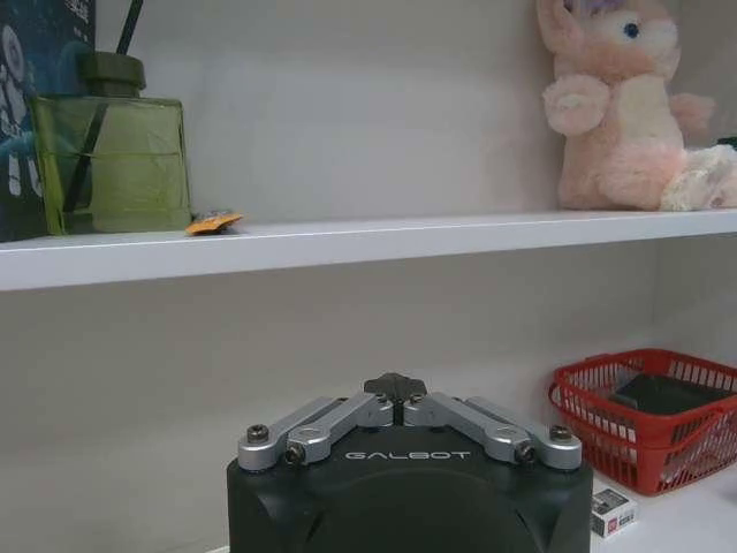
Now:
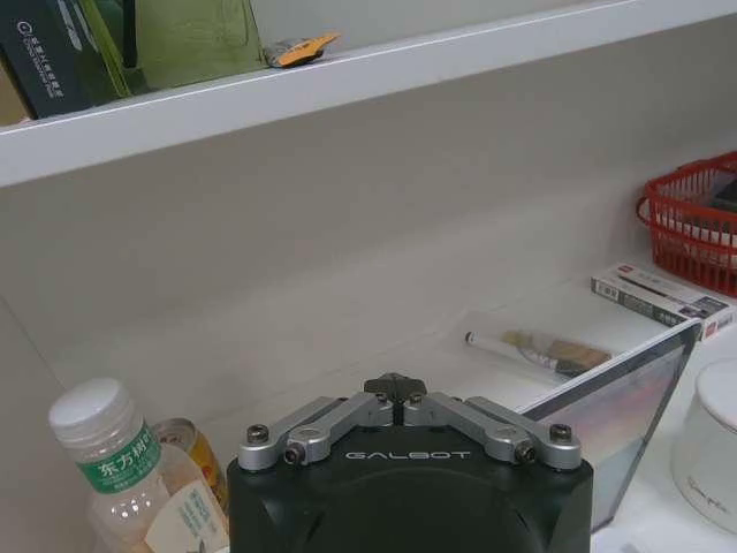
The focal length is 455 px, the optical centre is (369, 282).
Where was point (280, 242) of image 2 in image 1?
[192, 383]
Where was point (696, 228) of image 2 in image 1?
[597, 418]
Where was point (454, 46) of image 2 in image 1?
[339, 240]
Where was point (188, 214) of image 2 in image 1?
[103, 344]
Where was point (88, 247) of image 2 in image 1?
out of view
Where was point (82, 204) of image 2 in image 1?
out of view
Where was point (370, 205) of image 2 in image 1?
[290, 358]
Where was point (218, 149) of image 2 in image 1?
[149, 287]
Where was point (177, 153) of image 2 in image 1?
[108, 285]
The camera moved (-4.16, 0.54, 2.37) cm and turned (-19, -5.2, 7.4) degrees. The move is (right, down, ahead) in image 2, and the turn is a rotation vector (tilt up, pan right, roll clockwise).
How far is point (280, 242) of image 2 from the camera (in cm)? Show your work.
Match in image 1: (192, 383)
Lens distortion: small
With the camera's turn undone = (192, 383) rotated by (19, 5.2, -7.4) degrees = (246, 248)
Disparity in x = 246 - 280 = -34 px
Pixels from centre = 246 - 369 = -123 px
Depth = (focal length * move right - pixels from centre * move ahead) / disparity = (455 * (-4.16) - (-123) * 2.37) / (-34) = (-1892.8 - (-291.51)) / (-34) = -1601.29 / (-34) = 47.1 cm
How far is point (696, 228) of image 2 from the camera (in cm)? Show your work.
Match in image 1: (597, 418)
Lens distortion: small
With the camera's turn undone = (597, 418) rotated by (19, 5.2, -7.4) degrees = (649, 233)
Disparity in x = 649 - 696 = -47 px
Pixels from centre = 649 - 369 = 280 px
Depth = (focal length * move right - pixels from centre * move ahead) / disparity = (455 * (-4.16) - 280 * 2.37) / (-47) = (-1892.8 - 663.6) / (-47) = -2556.4 / (-47) = 54.4 cm
